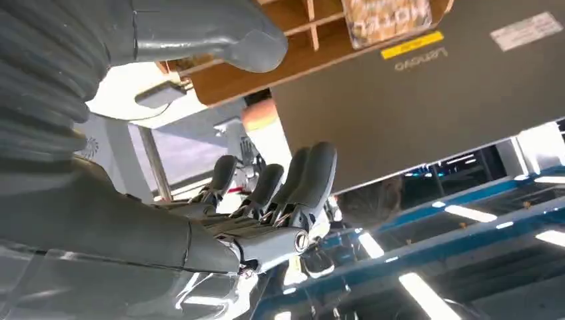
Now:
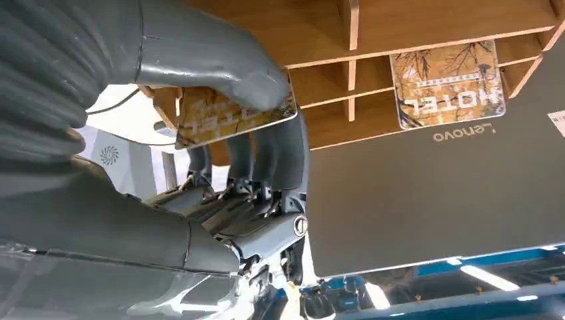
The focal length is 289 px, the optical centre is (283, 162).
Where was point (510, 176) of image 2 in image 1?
[461, 90]
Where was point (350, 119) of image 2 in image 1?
[315, 48]
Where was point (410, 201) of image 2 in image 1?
[380, 125]
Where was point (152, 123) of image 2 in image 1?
[134, 96]
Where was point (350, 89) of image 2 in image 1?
[311, 18]
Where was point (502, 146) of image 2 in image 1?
[454, 66]
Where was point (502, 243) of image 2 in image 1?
[458, 146]
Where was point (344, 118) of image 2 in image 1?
[310, 48]
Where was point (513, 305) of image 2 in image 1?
[493, 233]
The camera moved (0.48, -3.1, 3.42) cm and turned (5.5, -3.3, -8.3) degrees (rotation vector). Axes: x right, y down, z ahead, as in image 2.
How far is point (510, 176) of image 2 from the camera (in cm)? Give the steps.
In image 1: (461, 90)
Lens distortion: small
Without the rotation = (461, 90) rotated by (-5.5, 3.3, 8.3) degrees = (489, 145)
Disparity in y = 145 − 176 = -31 px
Pixels from centre = 145 − 162 = -17 px
Depth = (focal length × move down − pixels from centre × move ahead) / disparity = (289 × (-3.1) − (-17) × 3.42) / (-31) = (-895.9 − (-58.14)) / (-31) = -837.76 / (-31) = 27.0 cm
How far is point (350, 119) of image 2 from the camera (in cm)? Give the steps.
In image 1: (315, 48)
Lens distortion: small
Without the rotation = (315, 48) rotated by (-5.5, 3.3, 8.3) degrees = (345, 85)
Disparity in y = 85 − 119 = -34 px
Pixels from centre = 85 − 162 = -77 px
Depth = (focal length × move down − pixels from centre × move ahead) / disparity = (289 × (-3.1) − (-77) × 3.42) / (-34) = (-895.9 − (-263.34)) / (-34) = -632.56 / (-34) = 18.6 cm
